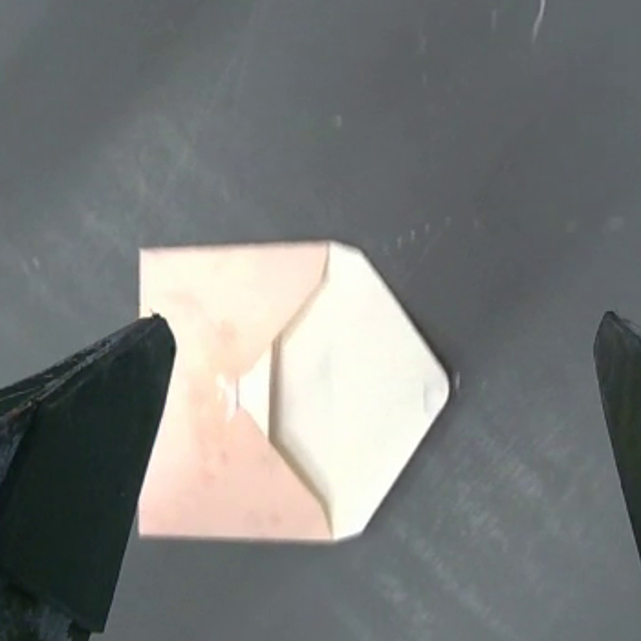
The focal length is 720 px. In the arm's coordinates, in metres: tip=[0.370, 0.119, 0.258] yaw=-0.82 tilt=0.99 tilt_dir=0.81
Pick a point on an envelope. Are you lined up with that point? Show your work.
Envelope: at (310, 387)
Going straight down, the gripper lands at: (430, 328)
Gap right in the picture ≈ -0.066 m
Gap up in the picture ≈ -0.033 m
Picture right, in the arm's axes = (cos(yaw), sin(yaw)) = (cos(-0.82), sin(-0.82)) = (0.682, -0.731)
Picture up, in the arm's axes = (-sin(yaw), cos(yaw)) = (0.731, 0.682)
Move = gap right × picture right + gap up × picture up = -0.066 × (0.682, -0.731) + (-0.033) × (0.731, 0.682) = (-0.069, 0.026) m
New position = tip + move = (0.370, 0.119) + (-0.069, 0.026) = (0.301, 0.145) m
Length of the move = √((-0.069)² + 0.026²) = 0.074 m
Lined up (within 0.02 m)? 0.074 ≥ 0.02, so no
